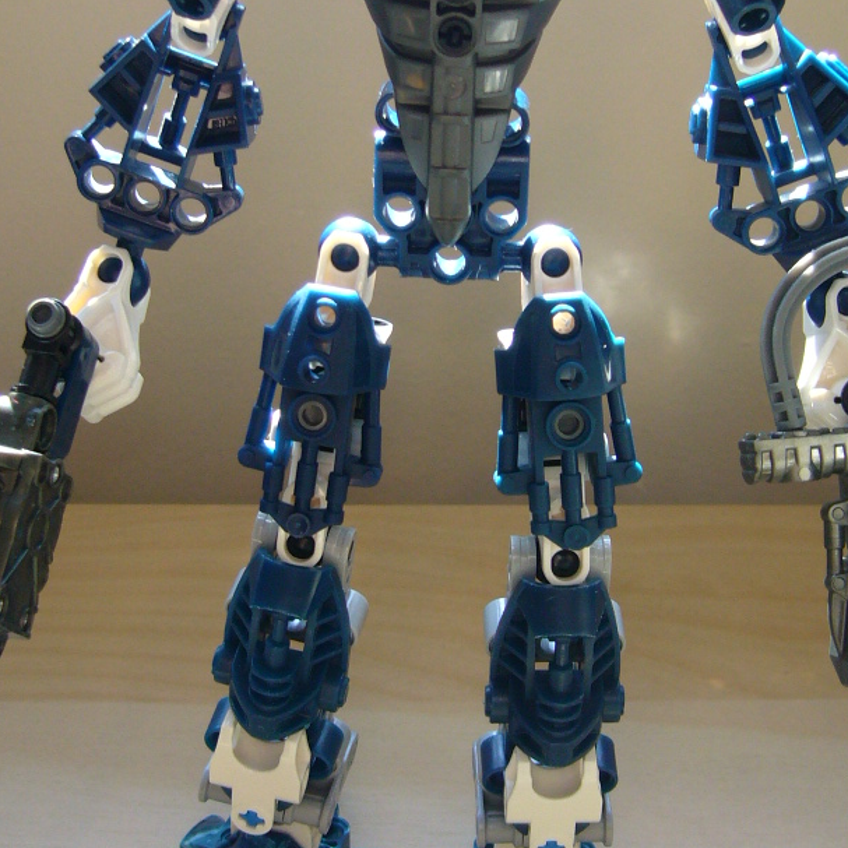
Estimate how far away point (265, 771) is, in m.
0.313
